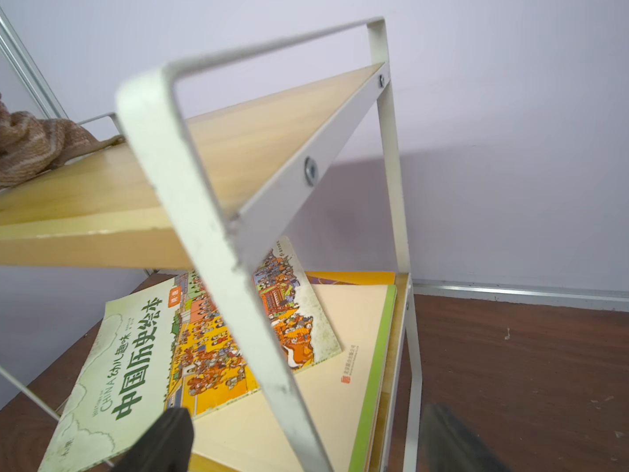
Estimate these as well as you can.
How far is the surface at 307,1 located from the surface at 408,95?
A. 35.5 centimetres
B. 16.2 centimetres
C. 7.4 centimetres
B

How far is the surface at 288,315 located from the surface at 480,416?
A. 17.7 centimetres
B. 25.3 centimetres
B

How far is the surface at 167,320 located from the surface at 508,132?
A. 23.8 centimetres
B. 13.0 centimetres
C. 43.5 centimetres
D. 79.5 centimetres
C

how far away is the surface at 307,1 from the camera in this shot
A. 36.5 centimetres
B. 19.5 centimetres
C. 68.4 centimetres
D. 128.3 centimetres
A

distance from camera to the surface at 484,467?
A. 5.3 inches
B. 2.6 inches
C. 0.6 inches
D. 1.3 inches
B

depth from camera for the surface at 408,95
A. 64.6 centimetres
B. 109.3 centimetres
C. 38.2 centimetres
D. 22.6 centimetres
C

